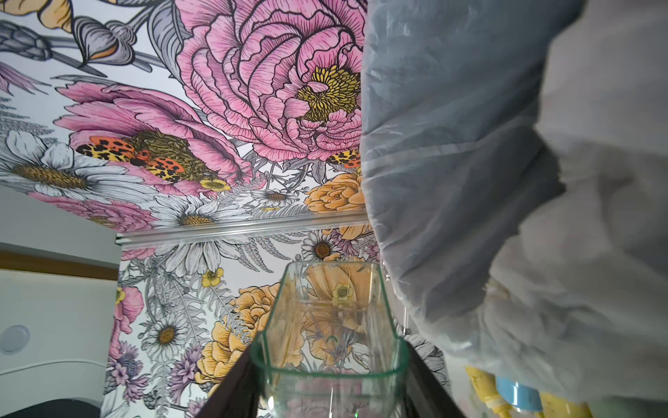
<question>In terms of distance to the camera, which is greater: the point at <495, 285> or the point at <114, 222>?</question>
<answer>The point at <114, 222>.</answer>
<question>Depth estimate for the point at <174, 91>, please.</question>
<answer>12.1 in.</answer>
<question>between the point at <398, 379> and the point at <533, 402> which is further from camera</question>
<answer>The point at <533, 402>.</answer>
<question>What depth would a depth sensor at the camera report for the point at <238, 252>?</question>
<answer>29.8 in.</answer>
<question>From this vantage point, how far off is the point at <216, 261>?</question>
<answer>29.4 in.</answer>
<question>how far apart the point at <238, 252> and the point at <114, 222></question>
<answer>13.5 in.</answer>
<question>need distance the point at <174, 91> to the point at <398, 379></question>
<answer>15.1 in.</answer>
